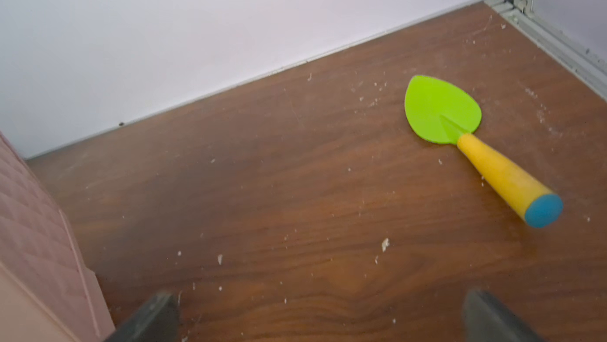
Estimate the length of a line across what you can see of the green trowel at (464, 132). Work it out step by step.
Actual span ~ 20.5 cm
Edge pixels: (407, 86), (561, 210)
Span in pixels = sqrt((561 - 407)**2 + (210 - 86)**2) = 198 px
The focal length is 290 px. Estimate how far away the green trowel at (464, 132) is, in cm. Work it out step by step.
Distance = focal length * actual span / span in pixels = 290 * 20.5 / 198 = 30.0 cm
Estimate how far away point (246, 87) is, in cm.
58.2
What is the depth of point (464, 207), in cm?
25.9
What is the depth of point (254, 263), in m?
0.289
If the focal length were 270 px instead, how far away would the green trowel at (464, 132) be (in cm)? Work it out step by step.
Distance = focal length * actual span / span in pixels = 270 * 20.5 / 198 = 28.0 cm
